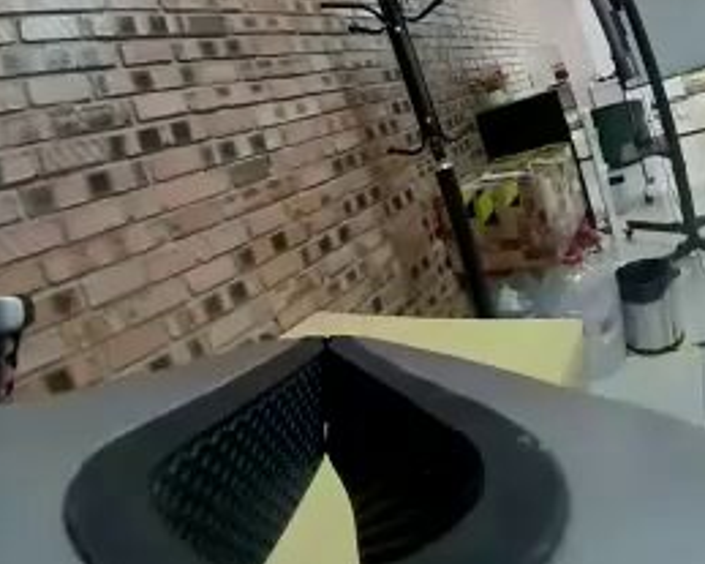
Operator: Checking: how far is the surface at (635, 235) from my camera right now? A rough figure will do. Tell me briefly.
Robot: Measured from the camera, the surface at (635, 235) is 2.32 m away.
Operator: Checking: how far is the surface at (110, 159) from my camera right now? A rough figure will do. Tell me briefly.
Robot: Measured from the camera, the surface at (110, 159) is 0.66 m away.
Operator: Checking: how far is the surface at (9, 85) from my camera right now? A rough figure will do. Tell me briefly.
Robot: Measured from the camera, the surface at (9, 85) is 0.51 m away.
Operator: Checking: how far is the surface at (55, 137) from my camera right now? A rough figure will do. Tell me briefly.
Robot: Measured from the camera, the surface at (55, 137) is 0.58 m away.
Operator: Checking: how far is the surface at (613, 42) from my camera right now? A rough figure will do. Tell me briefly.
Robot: Measured from the camera, the surface at (613, 42) is 1.18 m away.
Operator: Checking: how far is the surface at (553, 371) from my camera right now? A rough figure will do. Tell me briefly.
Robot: Measured from the camera, the surface at (553, 371) is 0.54 m away.
